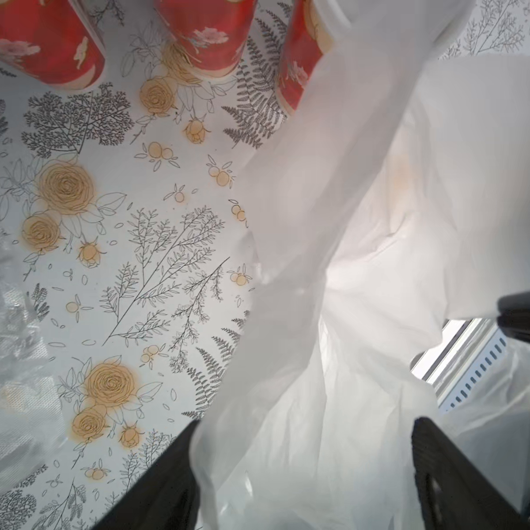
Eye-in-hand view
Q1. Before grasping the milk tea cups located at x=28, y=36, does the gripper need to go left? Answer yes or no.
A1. Yes.

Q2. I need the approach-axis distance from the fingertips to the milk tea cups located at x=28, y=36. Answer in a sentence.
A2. Ignoring sideways offset, the milk tea cups located at x=28, y=36 are ahead of the fingertips along the approach axis by 13 centimetres.

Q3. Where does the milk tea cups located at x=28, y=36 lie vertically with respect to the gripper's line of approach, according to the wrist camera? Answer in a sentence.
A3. In the gripper frame, the vertical correction needed to align with the milk tea cups located at x=28, y=36 is 12 centimetres up.

